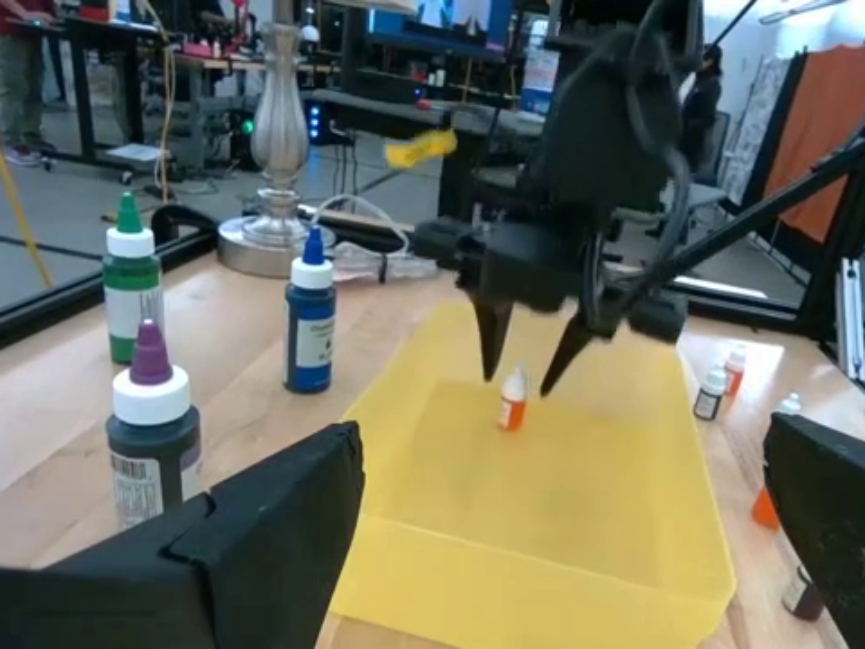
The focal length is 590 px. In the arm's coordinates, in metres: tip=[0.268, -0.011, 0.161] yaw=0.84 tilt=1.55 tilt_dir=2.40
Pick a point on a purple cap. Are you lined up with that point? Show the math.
Purple cap: pixel (150, 372)
Where the gripper would land if lowered straight down: below the picture
Error right in the picture: about -0.141 m
Error up in the picture: about 0.114 m
Picture right, in the arm's axes = (cos(yaw), sin(yaw)) = (cos(0.84), sin(0.84)) = (0.667, 0.745)
Picture up, in the arm's axes = (-sin(yaw), cos(yaw)) = (-0.745, 0.667)
Move = error right * picture right + error up * picture up = -0.141 * (0.667, 0.745) + 0.114 * (-0.745, 0.667) = (-0.179, -0.029) m
Goal = tip + move = (0.268, -0.011) + (-0.179, -0.029) = (0.089, -0.040) m
Distance to move = sqrt((-0.179)^2 + (-0.029)^2) = 0.181 m
Lined up (within 0.02 m)? 0.181 >= 0.02, so no
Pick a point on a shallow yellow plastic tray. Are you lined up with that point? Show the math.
Shallow yellow plastic tray: pixel (539, 541)
Where the gripper would land if lowered straight down: below the picture
Error right in the picture: about 0.040 m
Error up in the picture: about 0.167 m
Picture right, in the arm's axes = (cos(yaw), sin(yaw)) = (cos(0.84), sin(0.84)) = (0.667, 0.745)
Picture up, in the arm's axes = (-sin(yaw), cos(yaw)) = (-0.745, 0.667)
Move = error right * picture right + error up * picture up = 0.040 * (0.667, 0.745) + 0.167 * (-0.745, 0.667) = (-0.098, 0.141) m
Goal = tip + move = (0.268, -0.011) + (-0.098, 0.141) = (0.170, 0.130) m
Distance to move = sqrt((-0.098)^2 + 0.141^2) = 0.172 m
Lined up (within 0.02 m)? 0.172 >= 0.02, so no
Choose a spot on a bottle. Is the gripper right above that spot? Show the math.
Bottle: pixel (154, 422)
Where the gripper would land if lowered straight down: below the picture
Error right in the picture: about -0.138 m
Error up in the picture: about 0.110 m
Picture right, in the arm's axes = (cos(yaw), sin(yaw)) = (cos(0.84), sin(0.84)) = (0.667, 0.745)
Picture up, in the arm's axes = (-sin(yaw), cos(yaw)) = (-0.745, 0.667)
Move = error right * picture right + error up * picture up = -0.138 * (0.667, 0.745) + 0.110 * (-0.745, 0.667) = (-0.174, -0.029) m
Goal = tip + move = (0.268, -0.011) + (-0.174, -0.029) = (0.094, -0.040) m
Distance to move = sqrt((-0.174)^2 + (-0.029)^2) = 0.176 m
Lined up (within 0.02 m)? 0.176 >= 0.02, so no
